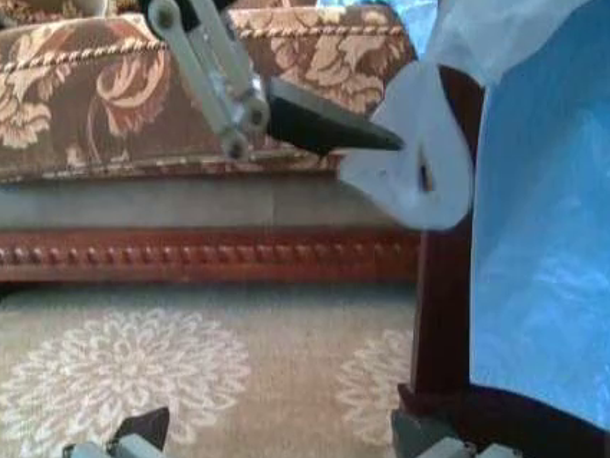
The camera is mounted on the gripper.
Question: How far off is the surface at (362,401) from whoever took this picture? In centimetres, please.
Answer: 76.5 cm or so.

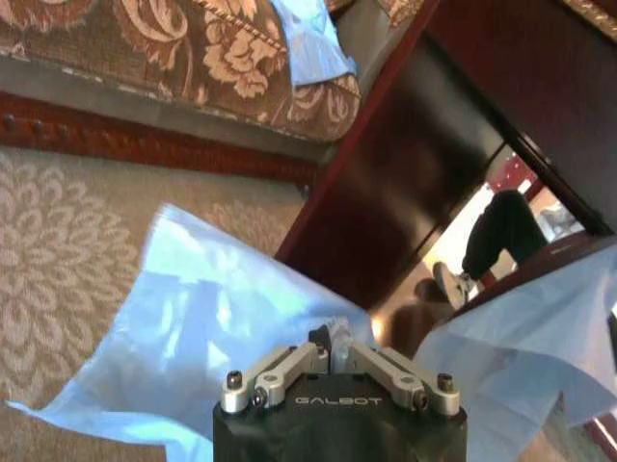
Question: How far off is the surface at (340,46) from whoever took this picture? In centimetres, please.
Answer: 119.3 cm or so.

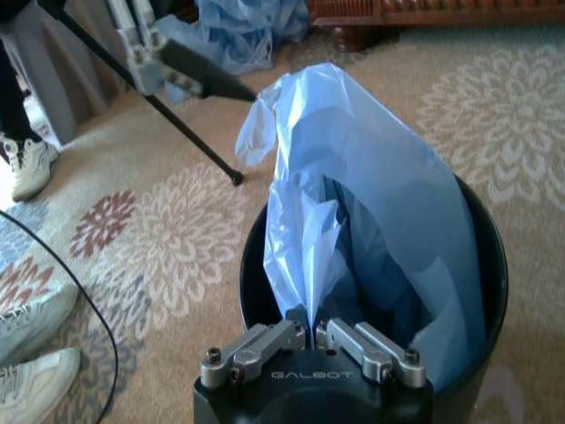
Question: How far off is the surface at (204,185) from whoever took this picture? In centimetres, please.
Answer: 83.7 cm or so.

